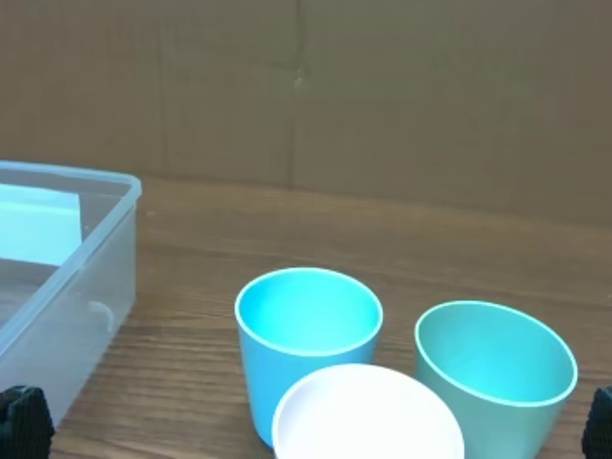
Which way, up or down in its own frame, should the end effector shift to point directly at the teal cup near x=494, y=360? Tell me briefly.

Move down.

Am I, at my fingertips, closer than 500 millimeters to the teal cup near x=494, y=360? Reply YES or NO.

YES

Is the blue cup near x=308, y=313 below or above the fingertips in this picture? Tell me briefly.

In the picture, the blue cup near x=308, y=313 is above the fingertips.

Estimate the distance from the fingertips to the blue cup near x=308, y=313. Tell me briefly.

Approximately 241 millimeters.

